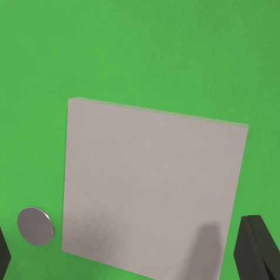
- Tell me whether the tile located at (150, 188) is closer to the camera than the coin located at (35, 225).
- yes
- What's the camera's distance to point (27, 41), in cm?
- 17.6 centimetres from the camera.
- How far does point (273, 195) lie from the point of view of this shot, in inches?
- Its depth is about 6.0 inches.
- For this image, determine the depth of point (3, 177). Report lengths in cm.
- I'd estimate 20.2 centimetres.
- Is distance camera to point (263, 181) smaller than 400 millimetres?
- yes
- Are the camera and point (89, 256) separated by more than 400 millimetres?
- no
